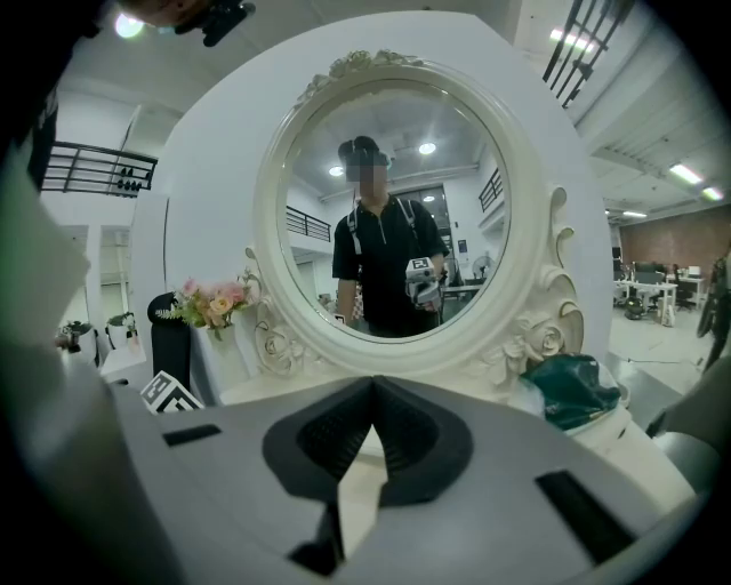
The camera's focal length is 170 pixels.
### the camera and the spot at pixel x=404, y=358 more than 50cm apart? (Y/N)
N

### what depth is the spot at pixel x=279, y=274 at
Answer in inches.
13in

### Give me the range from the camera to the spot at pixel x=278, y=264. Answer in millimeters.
335mm

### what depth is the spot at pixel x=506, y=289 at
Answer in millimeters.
212mm

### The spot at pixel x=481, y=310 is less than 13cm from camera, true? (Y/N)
N

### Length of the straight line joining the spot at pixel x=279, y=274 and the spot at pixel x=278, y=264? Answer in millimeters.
24mm

